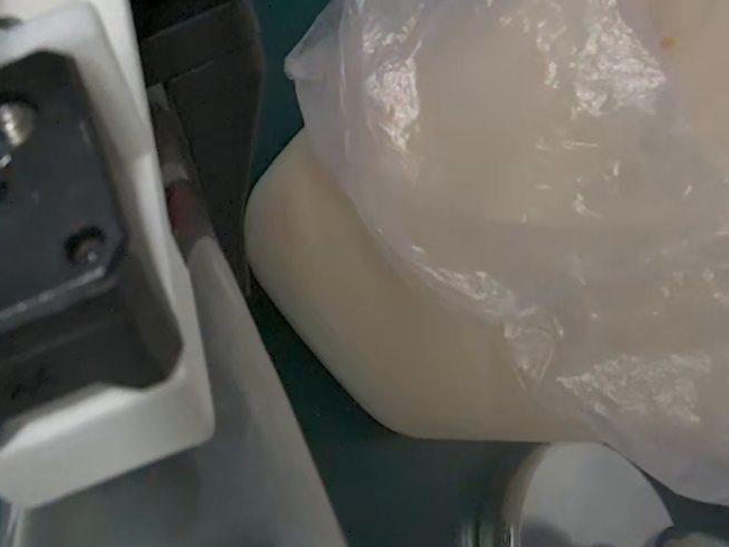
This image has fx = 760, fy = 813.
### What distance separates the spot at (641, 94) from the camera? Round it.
The spot at (641, 94) sits about 10 inches away.

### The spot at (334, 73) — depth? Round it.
It's about 12 inches away.

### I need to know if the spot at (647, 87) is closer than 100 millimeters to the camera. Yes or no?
No

